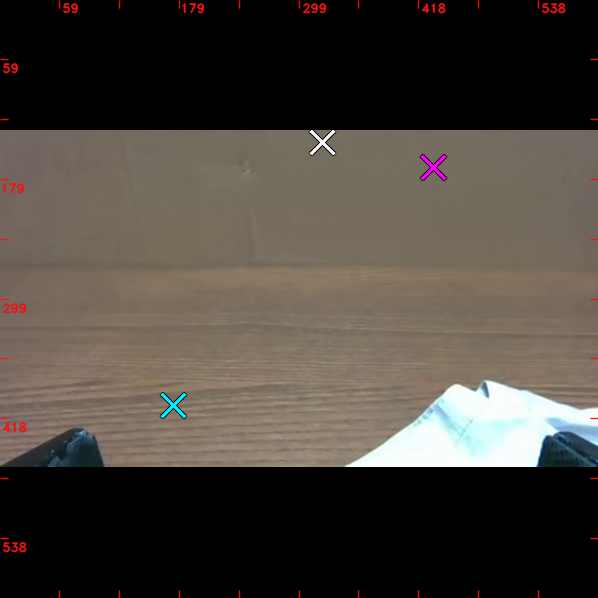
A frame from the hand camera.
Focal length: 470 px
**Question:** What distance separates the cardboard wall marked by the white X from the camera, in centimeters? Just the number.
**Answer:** 56

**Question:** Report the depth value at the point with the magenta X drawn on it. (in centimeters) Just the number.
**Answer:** 56

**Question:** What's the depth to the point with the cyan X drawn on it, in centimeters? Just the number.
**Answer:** 40

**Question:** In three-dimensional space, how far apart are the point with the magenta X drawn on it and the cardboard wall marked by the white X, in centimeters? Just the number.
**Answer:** 14

